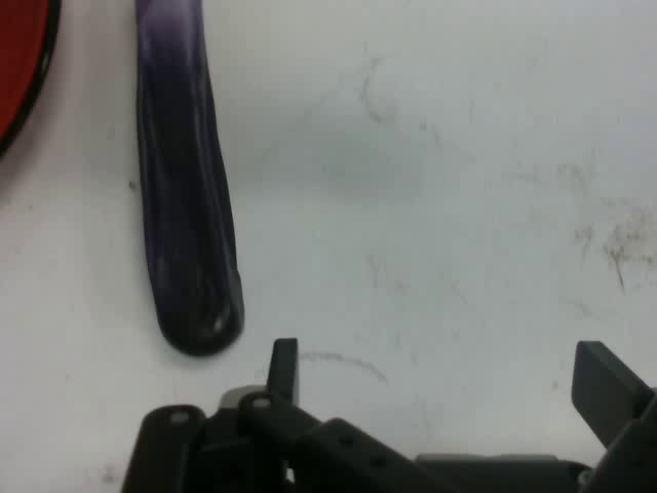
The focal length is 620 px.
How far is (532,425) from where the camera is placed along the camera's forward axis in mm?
322

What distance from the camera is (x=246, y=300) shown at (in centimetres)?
31.6

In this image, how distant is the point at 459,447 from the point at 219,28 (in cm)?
24.5

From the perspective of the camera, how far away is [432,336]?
1.045 feet

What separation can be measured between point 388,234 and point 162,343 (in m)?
0.128

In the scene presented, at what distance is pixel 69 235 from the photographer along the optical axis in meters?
0.313

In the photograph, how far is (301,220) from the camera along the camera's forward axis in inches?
12.34

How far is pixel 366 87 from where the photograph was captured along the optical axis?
30.9 cm

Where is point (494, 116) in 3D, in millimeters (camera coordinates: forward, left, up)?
(310, -82, 64)

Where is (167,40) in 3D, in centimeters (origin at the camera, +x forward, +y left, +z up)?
(28.8, 7.4, 9.5)

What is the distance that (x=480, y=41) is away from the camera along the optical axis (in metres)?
0.308

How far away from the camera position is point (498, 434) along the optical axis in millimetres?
323

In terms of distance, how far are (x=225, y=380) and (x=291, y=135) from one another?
0.130 meters

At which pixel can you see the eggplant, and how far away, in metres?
[184, 204], 0.297 metres

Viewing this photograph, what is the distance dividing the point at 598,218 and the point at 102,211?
0.817ft
